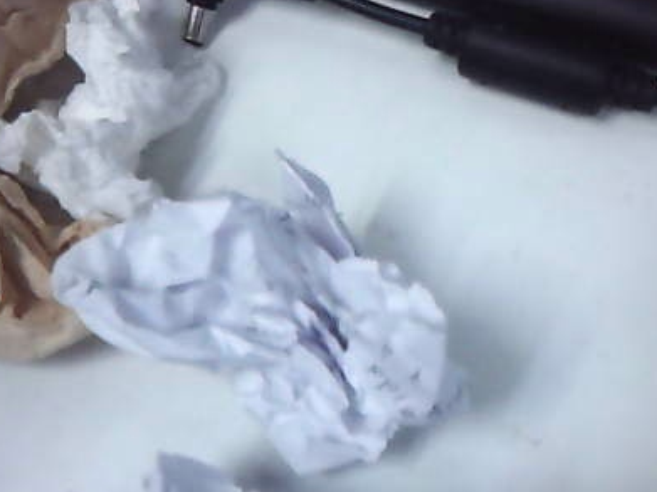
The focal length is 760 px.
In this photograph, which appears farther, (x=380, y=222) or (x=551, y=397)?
(x=380, y=222)

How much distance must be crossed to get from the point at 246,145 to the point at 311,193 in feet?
0.165

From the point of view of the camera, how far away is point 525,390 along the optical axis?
0.167 meters

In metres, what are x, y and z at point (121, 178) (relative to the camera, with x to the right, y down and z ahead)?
(-0.051, -0.016, 0.189)

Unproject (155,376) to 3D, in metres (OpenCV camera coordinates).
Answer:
(-0.042, 0.032, 0.185)

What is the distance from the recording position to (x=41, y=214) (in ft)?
0.625

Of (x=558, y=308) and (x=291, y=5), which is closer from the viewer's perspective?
(x=558, y=308)

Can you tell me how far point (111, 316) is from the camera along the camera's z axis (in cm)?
15.7

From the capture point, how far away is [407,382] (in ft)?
0.473

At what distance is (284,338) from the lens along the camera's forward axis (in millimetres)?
157

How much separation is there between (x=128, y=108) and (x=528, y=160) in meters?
0.099

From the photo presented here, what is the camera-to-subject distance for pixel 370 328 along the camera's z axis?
0.147 metres

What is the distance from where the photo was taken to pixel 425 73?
0.200 meters

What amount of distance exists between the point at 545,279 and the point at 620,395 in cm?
3.0

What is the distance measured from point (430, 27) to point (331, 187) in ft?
0.154

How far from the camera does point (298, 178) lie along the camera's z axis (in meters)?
0.164

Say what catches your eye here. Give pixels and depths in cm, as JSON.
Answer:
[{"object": "small white scrap", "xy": [110, 98], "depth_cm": 19.3}]

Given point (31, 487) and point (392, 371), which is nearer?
point (392, 371)
